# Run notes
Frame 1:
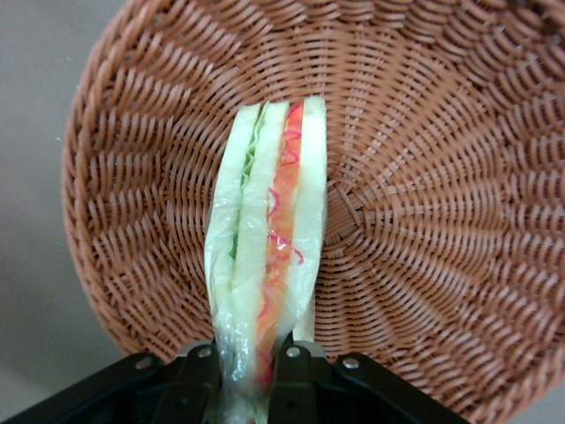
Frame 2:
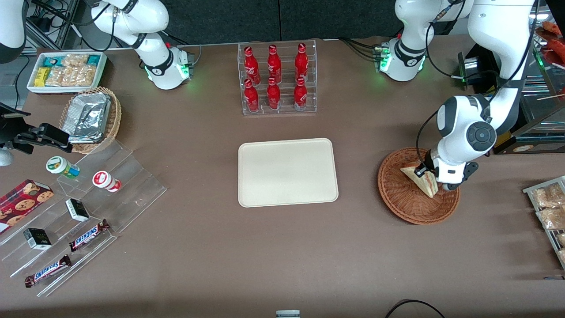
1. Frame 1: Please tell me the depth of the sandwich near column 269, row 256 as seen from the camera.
about 133 millimeters
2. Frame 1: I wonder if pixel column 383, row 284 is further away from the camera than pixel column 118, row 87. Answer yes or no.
yes
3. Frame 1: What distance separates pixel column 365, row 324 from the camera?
about 233 millimeters
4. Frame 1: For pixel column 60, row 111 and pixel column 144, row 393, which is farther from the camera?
pixel column 60, row 111
